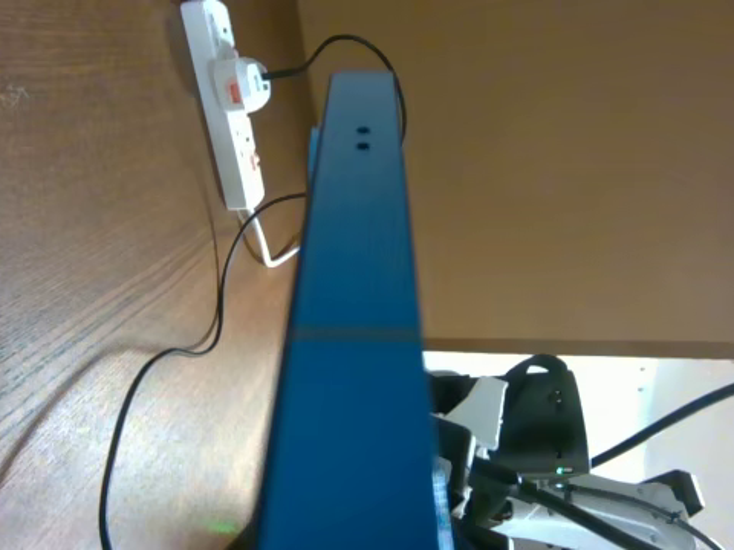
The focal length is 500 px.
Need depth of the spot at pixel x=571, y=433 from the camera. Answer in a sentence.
The estimated depth of the spot at pixel x=571, y=433 from the camera is 26.0 centimetres.
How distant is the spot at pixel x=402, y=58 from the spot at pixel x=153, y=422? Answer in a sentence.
The real-world distance between the spot at pixel x=153, y=422 and the spot at pixel x=402, y=58 is approximately 67.2 centimetres.
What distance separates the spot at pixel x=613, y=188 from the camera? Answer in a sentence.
The spot at pixel x=613, y=188 lies at roughly 82.6 centimetres from the camera.
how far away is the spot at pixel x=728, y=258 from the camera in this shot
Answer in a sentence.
The estimated depth of the spot at pixel x=728, y=258 from the camera is 83.5 centimetres.
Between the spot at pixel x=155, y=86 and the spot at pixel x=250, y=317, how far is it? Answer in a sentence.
The distance from the spot at pixel x=250, y=317 to the spot at pixel x=155, y=86 is 26.9 centimetres.
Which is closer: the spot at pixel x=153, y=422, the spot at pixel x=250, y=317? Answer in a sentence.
Between the spot at pixel x=153, y=422 and the spot at pixel x=250, y=317, the one that comes first in depth is the spot at pixel x=153, y=422.
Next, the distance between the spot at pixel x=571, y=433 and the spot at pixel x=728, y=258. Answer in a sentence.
A string stretched from the spot at pixel x=571, y=433 to the spot at pixel x=728, y=258 would measure 77.4 centimetres.
